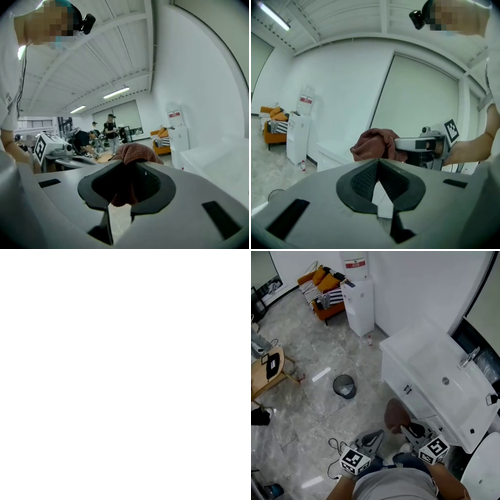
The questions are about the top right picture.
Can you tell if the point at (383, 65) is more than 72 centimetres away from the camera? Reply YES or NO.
YES
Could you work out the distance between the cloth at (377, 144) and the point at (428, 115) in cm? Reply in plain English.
Approximately 127.7 centimetres.
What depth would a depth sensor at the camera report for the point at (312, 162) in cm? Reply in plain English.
It's about 109.2 centimetres away.
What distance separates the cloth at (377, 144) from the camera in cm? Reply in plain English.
Its depth is about 14.7 centimetres.
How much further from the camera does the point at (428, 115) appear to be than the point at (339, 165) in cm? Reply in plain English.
I'd say 56.0 centimetres.
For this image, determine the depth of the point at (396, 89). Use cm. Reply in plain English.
111.5 centimetres from the camera.
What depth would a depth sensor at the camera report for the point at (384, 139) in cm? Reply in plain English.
Depth: 15.4 centimetres.
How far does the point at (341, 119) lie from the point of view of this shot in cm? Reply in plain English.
The camera is 101.9 centimetres from the point at (341, 119).
